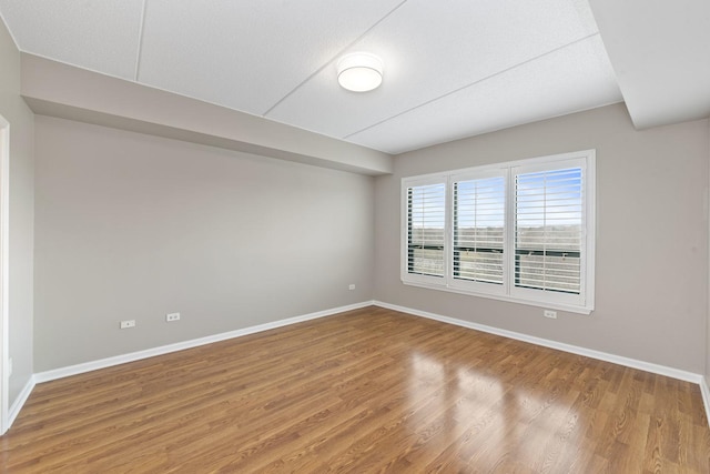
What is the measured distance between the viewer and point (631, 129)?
3.16 meters

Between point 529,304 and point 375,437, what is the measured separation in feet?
9.10

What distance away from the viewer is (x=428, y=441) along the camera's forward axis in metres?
2.04

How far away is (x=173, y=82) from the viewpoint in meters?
2.88

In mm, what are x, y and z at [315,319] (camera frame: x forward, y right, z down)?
(4895, -625, 1303)

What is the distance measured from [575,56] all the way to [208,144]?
3758 mm

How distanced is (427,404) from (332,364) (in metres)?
1.12

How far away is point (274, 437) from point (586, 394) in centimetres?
258

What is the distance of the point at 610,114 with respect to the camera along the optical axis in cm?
327

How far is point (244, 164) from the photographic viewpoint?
4105mm

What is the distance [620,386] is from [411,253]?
121 inches

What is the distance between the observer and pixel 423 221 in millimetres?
5062

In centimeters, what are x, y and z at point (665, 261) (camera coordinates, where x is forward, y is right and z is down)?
(301, 302, 24)

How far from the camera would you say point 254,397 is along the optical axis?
259 centimetres

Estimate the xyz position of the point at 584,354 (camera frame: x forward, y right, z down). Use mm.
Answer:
(3461, 2571, 1320)

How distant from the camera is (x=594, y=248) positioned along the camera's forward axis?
3.38 m

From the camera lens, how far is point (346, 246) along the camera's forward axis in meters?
5.40

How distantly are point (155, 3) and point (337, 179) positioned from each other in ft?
11.4

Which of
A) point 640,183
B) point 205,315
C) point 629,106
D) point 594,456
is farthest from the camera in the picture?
point 205,315

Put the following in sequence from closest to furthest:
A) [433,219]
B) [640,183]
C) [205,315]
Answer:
1. [640,183]
2. [205,315]
3. [433,219]

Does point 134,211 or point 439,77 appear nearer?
point 439,77

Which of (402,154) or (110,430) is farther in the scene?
(402,154)

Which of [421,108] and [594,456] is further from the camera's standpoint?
[421,108]
